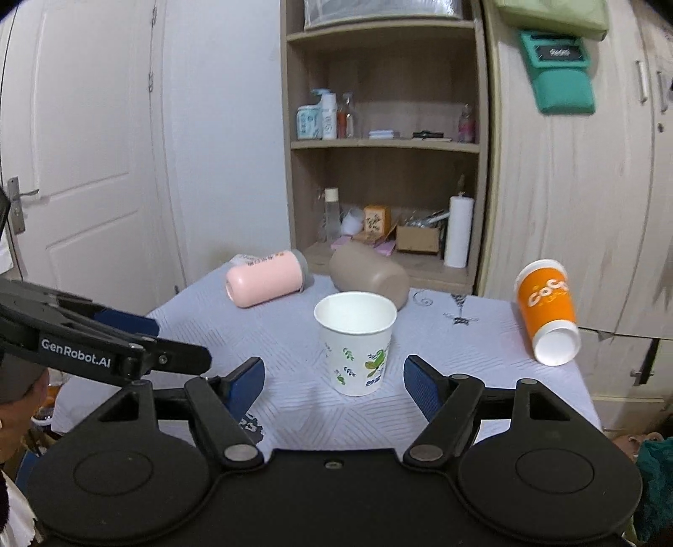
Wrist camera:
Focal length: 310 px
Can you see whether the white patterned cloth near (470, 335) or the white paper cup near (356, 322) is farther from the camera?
white patterned cloth
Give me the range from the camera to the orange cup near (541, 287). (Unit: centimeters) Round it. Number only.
34
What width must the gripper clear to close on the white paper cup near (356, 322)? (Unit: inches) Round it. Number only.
2
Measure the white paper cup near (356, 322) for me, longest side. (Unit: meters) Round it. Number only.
0.10
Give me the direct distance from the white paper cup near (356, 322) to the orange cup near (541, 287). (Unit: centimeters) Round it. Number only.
25
